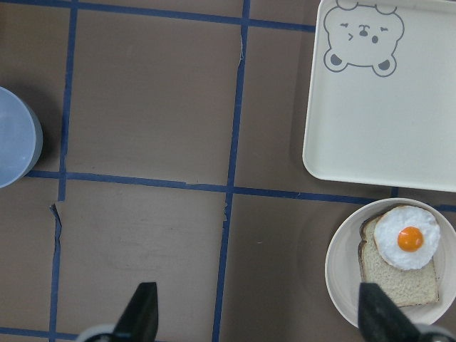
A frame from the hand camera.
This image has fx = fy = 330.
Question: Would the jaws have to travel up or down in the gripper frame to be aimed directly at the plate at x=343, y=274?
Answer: down

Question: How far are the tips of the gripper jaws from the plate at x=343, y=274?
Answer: 368 mm

